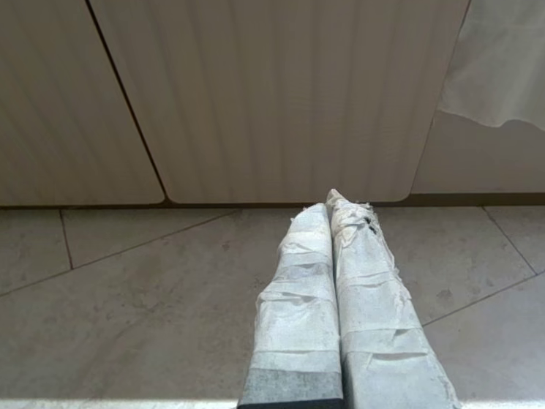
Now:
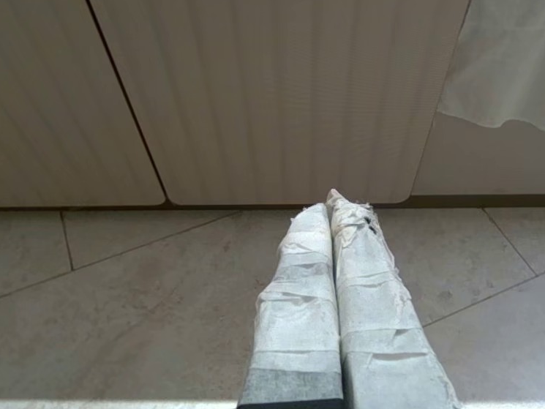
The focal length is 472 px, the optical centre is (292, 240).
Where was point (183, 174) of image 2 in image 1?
[183, 173]
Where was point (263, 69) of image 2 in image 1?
[263, 68]
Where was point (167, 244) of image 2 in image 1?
[167, 242]
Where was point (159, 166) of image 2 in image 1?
[159, 165]
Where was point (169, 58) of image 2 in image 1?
[168, 57]
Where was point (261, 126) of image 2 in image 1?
[261, 124]
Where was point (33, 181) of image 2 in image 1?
[32, 180]
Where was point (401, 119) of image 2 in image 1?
[402, 118]
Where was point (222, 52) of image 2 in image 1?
[222, 50]
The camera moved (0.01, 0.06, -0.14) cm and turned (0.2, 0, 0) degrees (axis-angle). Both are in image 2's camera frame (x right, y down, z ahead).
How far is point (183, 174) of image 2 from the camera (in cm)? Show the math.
Match in image 1: (183, 173)
Lens distortion: small
Without the rotation = (183, 173) rotated by (-0.2, 0, 0) degrees = (183, 175)
Shift in y = 175 - 174 = 1 px, too small to triangulate
Depth by eye ≈ 76.0 cm
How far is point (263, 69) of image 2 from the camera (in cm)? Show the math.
Match in image 1: (263, 68)
Lens distortion: small
Without the rotation = (263, 68) rotated by (-0.2, 0, 0) degrees = (263, 70)
Shift in y = 70 - 69 = 1 px, too small to triangulate
Depth by eye ≈ 58.4 cm
